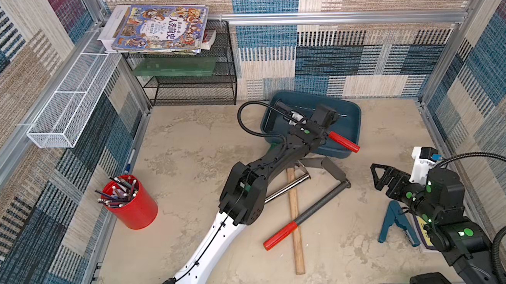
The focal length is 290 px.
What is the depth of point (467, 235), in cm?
53.8
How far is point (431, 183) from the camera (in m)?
0.58
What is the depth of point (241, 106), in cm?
89.5
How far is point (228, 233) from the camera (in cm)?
66.3
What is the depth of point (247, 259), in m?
0.85
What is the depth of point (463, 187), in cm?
55.2
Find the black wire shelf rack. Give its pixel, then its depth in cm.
(214, 89), 121.6 cm
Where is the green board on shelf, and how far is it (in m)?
(150, 66), 1.012 m
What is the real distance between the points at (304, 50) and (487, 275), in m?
0.84
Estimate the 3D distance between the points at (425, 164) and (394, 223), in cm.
29.9
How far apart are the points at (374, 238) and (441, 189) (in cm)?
37.6
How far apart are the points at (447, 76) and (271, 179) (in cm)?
85.3
